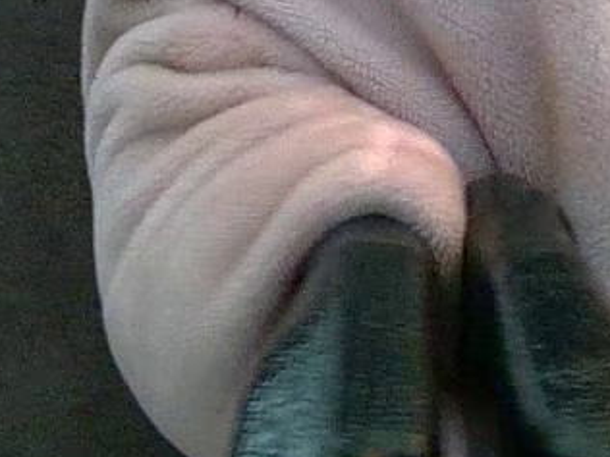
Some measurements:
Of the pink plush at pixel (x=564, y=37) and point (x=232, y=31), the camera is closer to the pink plush at pixel (x=564, y=37).
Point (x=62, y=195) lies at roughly 21 centimetres from the camera.
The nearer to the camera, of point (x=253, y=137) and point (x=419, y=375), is point (x=419, y=375).
